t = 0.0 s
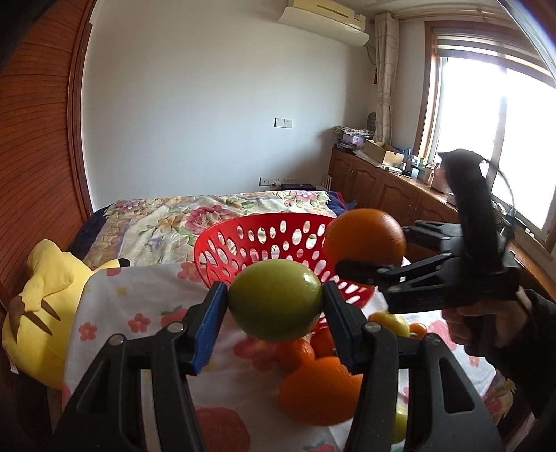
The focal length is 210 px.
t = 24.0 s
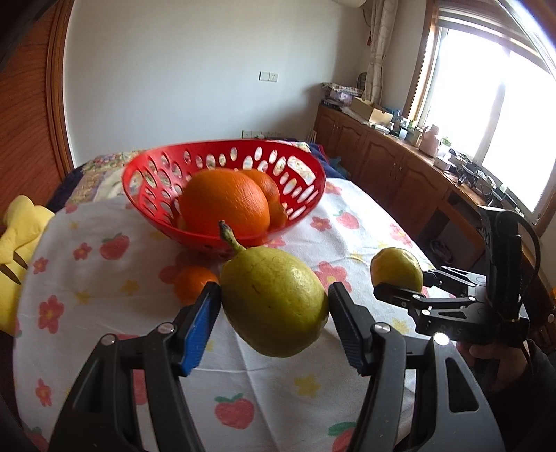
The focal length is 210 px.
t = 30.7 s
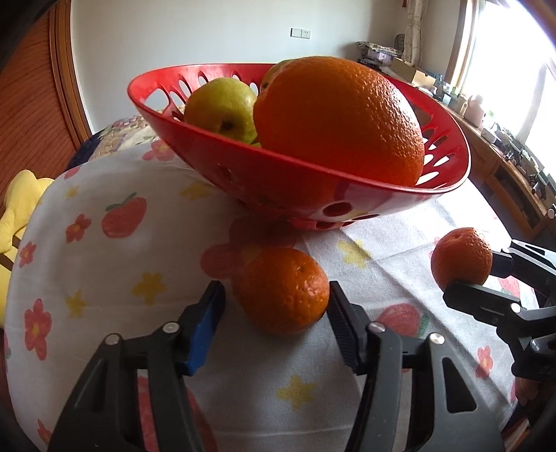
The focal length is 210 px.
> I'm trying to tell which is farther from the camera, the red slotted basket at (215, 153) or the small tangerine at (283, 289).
The small tangerine
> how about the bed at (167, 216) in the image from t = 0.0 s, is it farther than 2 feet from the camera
Yes
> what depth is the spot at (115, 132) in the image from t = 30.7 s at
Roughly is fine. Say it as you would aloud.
Two feet
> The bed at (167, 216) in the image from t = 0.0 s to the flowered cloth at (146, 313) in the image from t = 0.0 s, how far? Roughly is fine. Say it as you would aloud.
Three feet
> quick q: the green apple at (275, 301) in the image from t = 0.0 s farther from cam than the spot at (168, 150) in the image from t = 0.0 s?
No
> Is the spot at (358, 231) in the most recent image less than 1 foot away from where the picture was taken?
Yes
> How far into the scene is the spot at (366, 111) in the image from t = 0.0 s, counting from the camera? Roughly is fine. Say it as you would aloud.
Six feet
